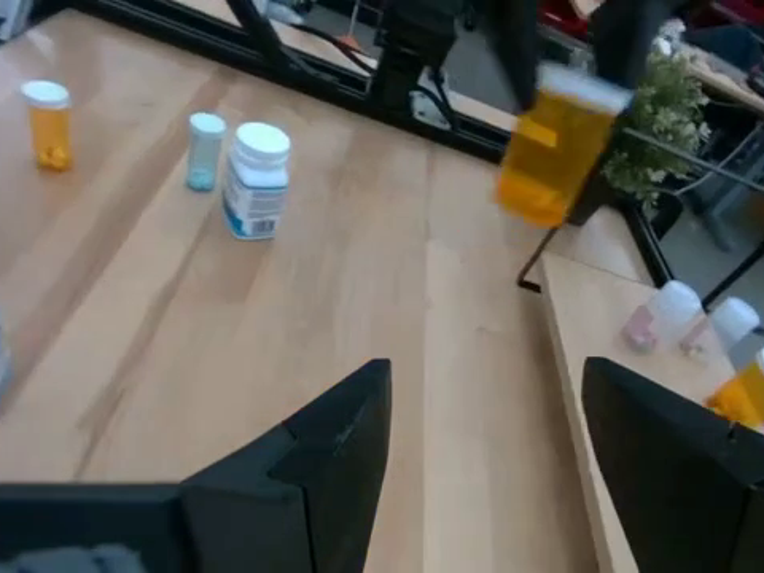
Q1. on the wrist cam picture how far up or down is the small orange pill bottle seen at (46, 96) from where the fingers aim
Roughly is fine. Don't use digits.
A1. Six centimetres up.

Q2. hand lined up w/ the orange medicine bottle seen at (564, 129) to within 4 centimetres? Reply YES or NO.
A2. NO.

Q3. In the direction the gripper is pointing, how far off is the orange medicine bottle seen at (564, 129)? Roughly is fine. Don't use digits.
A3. Fourteen centimetres.

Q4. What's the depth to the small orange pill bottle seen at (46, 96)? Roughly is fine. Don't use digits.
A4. Thirty-five centimetres.

